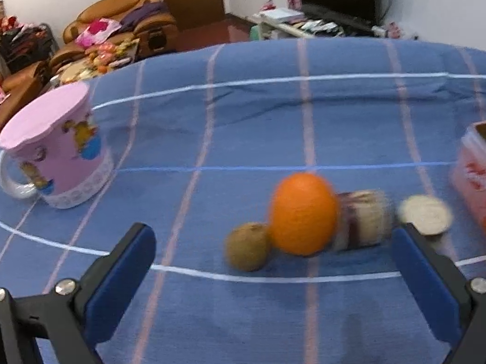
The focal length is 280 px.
Operator: Kindly provide the distance between the pink mug at 57,148 and the kiwi at 248,245. Tell me briefly.
Robot: Around 16.5 centimeters, point to point.
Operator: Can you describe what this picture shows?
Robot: A gripper reaches over a blue striped tablecloth towards a round orange fruit, a small brownish round item, a jar and a pale round object, with a pink mug to the left and a cluttered room behind.
Operator: What distance is there between the round pale lid at 426,215 and the blue plaid cloth at 234,115? Tell me briefly.
Robot: About 18.4 centimeters, straight-line.
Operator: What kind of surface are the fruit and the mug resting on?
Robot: A table with a blue striped cloth
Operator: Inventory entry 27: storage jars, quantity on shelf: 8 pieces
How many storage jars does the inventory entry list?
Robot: The inventory entry lists 8 storage jars.
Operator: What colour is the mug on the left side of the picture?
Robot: Pink
